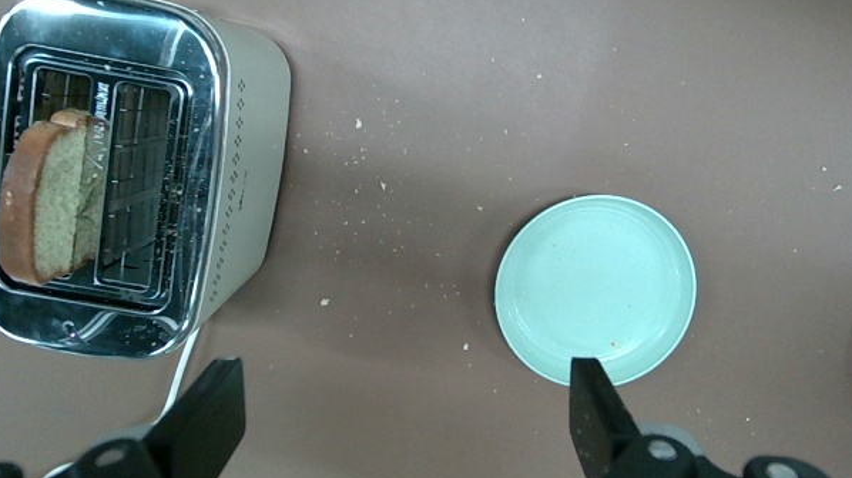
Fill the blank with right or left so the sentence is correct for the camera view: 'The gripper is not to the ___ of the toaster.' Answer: left
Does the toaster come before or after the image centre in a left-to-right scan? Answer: before
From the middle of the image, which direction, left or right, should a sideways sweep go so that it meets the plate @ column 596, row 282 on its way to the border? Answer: right
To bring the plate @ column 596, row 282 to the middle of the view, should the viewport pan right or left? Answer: right
